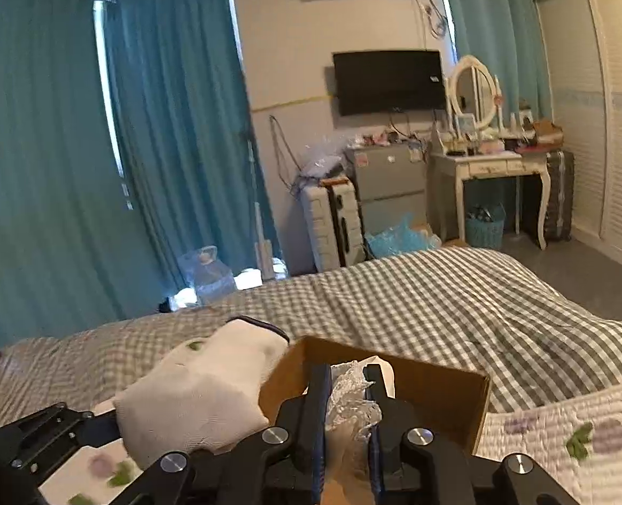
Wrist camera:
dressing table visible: 1
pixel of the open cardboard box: (432,388)
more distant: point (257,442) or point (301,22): point (301,22)
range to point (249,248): 231 centimetres
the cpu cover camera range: cpu cover not found
